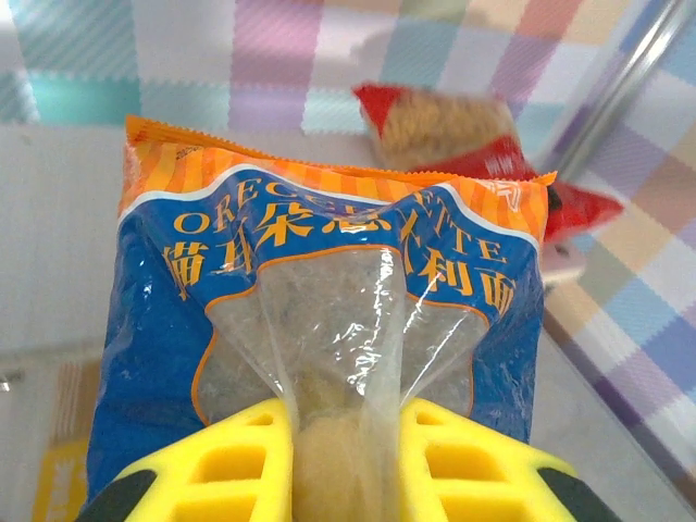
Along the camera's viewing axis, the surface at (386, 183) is 0.136 m out.
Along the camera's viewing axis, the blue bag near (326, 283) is 0.097 m out.
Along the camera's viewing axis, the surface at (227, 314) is 0.100 m out.
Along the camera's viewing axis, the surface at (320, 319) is 0.092 m out.
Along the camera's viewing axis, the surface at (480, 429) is 0.075 m out.
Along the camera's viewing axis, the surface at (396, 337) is 0.090 m out.
